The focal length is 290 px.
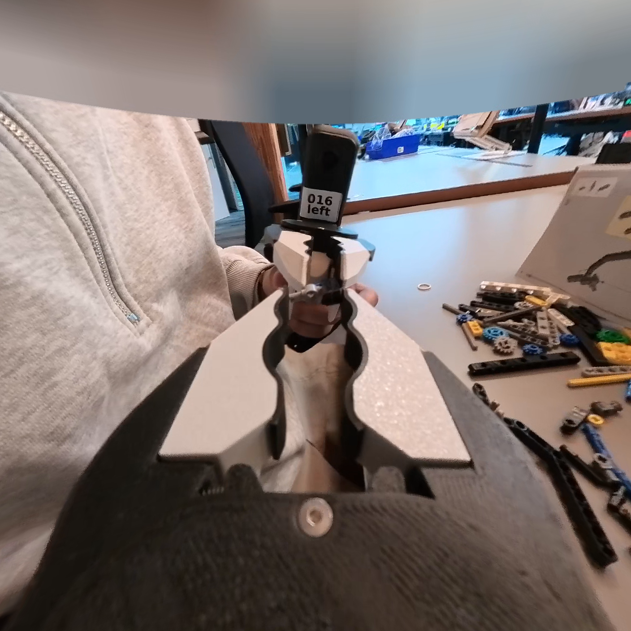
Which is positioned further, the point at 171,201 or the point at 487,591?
the point at 171,201

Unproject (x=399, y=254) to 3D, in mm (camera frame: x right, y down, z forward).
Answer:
(148, -109, 509)

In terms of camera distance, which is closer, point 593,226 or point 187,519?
point 187,519

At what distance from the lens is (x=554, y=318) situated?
28.9 centimetres

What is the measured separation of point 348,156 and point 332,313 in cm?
14.3

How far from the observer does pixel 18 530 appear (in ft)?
0.367

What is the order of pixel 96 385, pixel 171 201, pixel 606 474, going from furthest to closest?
pixel 171 201 → pixel 606 474 → pixel 96 385

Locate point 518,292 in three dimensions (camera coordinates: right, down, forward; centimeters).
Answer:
(23.6, -2.8, 33.7)

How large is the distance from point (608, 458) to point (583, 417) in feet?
0.097

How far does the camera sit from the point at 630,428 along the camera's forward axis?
7.37 inches

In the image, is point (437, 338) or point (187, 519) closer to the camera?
point (187, 519)

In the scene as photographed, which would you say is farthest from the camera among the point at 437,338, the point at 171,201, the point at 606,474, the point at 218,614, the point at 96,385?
the point at 437,338

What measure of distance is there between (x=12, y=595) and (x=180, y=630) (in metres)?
0.129

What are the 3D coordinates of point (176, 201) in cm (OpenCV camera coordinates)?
(-11.0, -9.1, 23.1)

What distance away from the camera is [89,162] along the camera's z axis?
0.158 meters

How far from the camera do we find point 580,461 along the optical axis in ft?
0.560

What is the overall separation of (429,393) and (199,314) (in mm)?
208

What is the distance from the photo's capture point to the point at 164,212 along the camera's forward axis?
215 millimetres

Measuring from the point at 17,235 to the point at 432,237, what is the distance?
1.866 feet

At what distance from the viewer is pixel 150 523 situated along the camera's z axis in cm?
5.2

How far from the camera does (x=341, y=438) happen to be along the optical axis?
8.69 inches

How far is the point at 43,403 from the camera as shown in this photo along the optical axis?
111 mm
